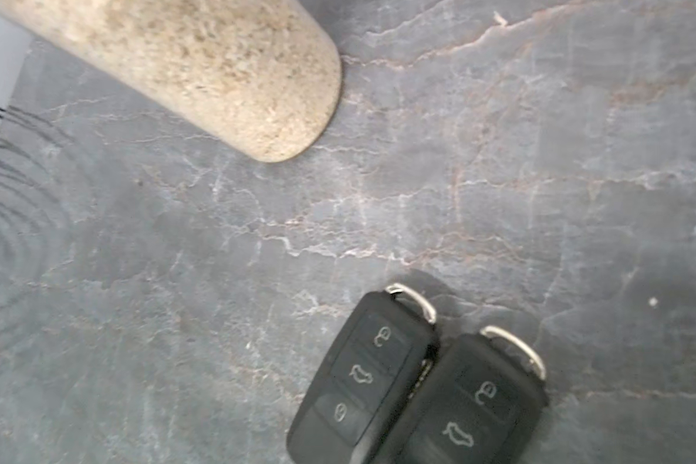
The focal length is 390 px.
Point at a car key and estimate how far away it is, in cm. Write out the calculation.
Location: (379, 356)
Edges: (321, 364), (399, 412)
Size in pixels = √((399 − 321)² + (412 − 364)²) = 92 px
Real size ≈ 3.1 cm
Distance = focal length × real size ÷ size in pixels = 390 × 3.1 ÷ 92 = 13.1 cm
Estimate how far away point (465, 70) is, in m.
0.149
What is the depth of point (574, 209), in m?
0.124
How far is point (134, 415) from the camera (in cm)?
19.9
